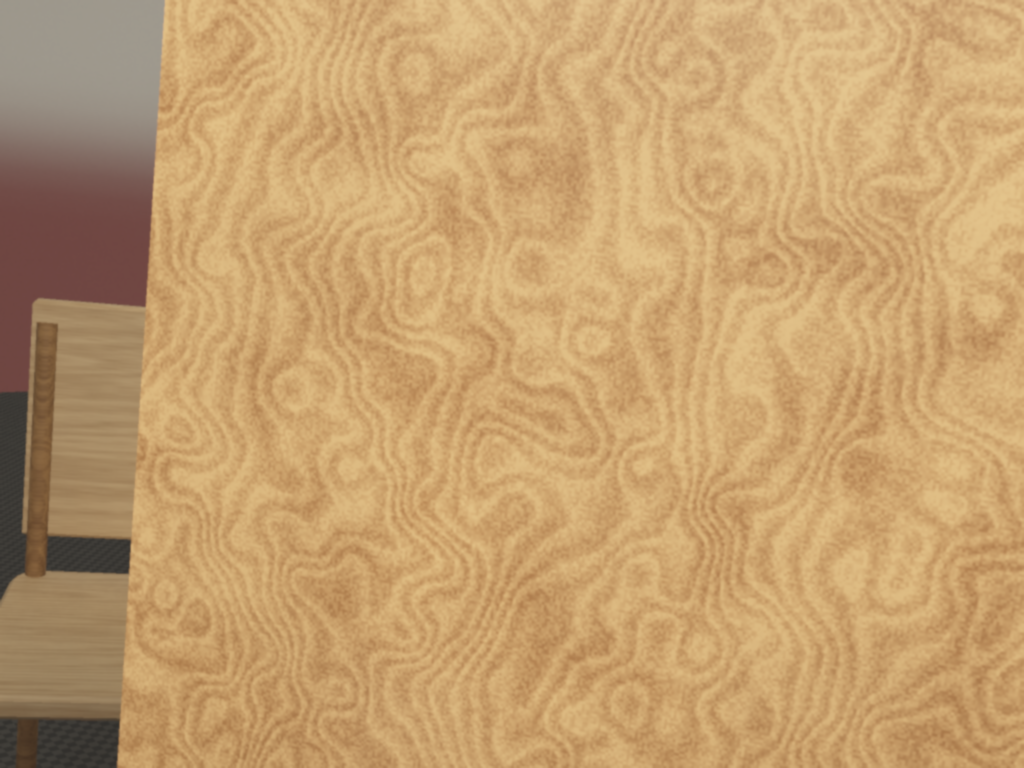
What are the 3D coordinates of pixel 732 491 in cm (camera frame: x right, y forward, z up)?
(3.5, 20.3, -1.7)

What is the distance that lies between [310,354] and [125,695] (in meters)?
0.075

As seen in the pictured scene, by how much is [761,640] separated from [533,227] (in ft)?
0.246

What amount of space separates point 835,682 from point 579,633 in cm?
4.1

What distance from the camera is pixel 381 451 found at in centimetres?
21.8

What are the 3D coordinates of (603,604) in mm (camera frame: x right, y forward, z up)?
(15, 212, -36)

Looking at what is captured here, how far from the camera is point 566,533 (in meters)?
0.212

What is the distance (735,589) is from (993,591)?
0.039 metres

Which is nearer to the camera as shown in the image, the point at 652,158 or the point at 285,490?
the point at 652,158

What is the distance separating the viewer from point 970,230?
18.9 centimetres

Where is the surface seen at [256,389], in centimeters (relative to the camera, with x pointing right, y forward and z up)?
(-4.4, 22.2, -0.1)

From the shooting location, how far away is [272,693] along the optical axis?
230mm

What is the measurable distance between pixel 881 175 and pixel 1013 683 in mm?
79

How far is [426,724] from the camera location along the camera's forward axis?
0.732 feet

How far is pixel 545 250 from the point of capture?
206 mm

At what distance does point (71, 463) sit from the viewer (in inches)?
71.03

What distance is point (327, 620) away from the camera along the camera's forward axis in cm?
22.5

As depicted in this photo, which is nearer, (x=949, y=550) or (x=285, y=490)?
(x=949, y=550)

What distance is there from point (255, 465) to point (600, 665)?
0.068 metres

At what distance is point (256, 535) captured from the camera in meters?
0.226
